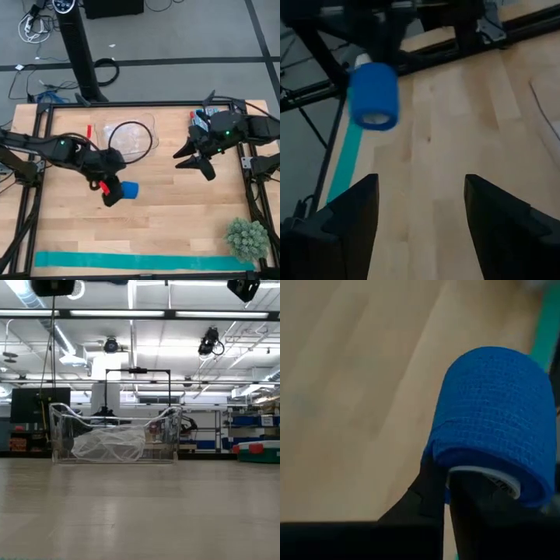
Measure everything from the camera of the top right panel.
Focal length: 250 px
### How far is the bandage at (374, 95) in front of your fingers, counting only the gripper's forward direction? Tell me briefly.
13.3 cm more.

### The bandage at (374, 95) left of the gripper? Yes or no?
yes

